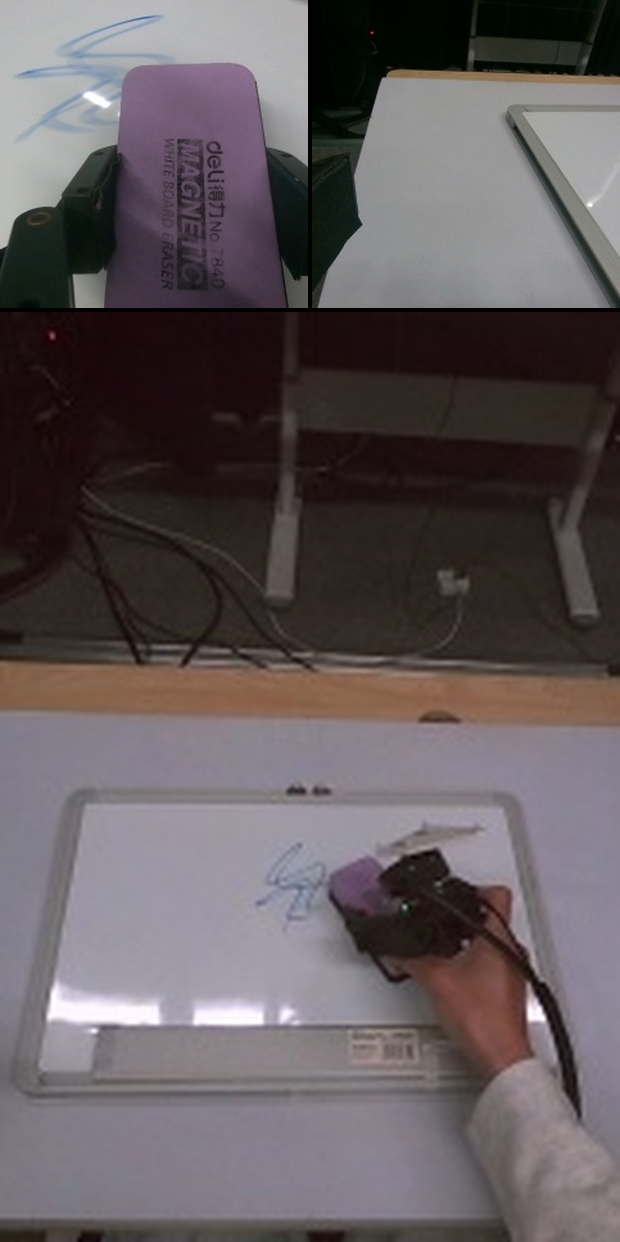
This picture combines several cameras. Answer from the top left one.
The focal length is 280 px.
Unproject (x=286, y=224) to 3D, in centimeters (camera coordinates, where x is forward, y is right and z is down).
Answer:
(7.5, 3.6, 1.9)

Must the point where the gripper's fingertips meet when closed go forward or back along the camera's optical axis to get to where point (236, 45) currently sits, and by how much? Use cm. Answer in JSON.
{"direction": "forward", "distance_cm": 3.3}

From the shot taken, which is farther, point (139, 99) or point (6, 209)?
point (6, 209)

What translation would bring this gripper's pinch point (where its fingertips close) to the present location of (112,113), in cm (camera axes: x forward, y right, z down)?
(2.3, -3.2, -2.6)

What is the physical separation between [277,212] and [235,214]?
0.01 metres

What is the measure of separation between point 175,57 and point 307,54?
0.07 meters

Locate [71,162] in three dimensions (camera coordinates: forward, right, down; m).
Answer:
(0.127, -0.037, 0.004)

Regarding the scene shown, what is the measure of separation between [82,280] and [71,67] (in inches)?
4.08

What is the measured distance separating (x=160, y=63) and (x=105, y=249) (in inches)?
3.99

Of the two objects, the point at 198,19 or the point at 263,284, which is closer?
the point at 263,284

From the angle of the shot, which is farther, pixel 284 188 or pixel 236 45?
pixel 236 45

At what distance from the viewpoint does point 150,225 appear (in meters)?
0.08

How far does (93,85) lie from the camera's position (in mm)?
142

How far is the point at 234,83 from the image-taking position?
0.10 metres

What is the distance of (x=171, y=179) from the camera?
85 millimetres

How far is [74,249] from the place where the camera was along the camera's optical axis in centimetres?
7.2

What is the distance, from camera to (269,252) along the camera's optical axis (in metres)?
0.07

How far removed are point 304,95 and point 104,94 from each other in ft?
0.32

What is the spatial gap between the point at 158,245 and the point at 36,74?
0.376 feet

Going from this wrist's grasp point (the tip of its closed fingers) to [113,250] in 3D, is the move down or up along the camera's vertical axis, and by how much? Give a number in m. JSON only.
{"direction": "down", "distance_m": 0.021}

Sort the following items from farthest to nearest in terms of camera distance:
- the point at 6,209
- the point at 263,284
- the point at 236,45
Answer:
the point at 236,45
the point at 6,209
the point at 263,284

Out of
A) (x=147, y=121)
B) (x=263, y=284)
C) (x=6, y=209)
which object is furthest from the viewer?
(x=6, y=209)

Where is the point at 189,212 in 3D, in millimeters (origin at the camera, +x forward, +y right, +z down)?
(81, 10, 17)

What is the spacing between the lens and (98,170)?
0.259 feet

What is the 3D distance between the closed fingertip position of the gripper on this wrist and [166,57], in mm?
66

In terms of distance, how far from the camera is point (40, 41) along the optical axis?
156 millimetres

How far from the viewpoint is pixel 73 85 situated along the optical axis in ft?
0.47
